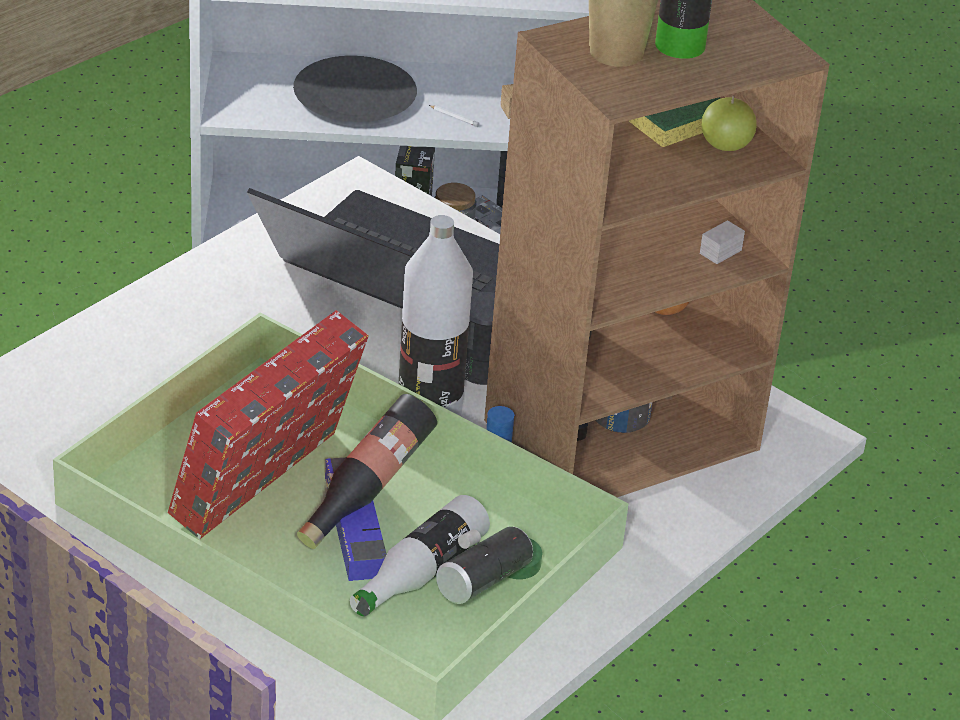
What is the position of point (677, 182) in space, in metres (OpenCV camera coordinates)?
(0.238, -0.214, 2.930)

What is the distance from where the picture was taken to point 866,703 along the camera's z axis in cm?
421.5

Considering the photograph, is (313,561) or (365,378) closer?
(313,561)

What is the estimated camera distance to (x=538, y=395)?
3.099m

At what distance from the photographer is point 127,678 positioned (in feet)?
8.163

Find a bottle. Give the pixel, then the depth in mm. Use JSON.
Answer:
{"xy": [436, 318], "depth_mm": 3121}

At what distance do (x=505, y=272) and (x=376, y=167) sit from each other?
2.246ft

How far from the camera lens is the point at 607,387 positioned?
3088 mm

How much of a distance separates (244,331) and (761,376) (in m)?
0.694

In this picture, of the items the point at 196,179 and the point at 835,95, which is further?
the point at 835,95

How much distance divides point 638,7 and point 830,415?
85.37 inches

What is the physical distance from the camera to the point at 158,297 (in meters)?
3.430

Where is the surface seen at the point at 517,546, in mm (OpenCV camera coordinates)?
(46, 228, 2966)

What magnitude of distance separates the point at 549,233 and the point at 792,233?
1.035ft

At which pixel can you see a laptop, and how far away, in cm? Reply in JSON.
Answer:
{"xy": [362, 251], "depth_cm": 332.7}

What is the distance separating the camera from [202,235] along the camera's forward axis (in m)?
4.629

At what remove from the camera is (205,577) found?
2.955 metres

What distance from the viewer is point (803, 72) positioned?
2866 millimetres

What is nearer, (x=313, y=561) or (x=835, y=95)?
(x=313, y=561)
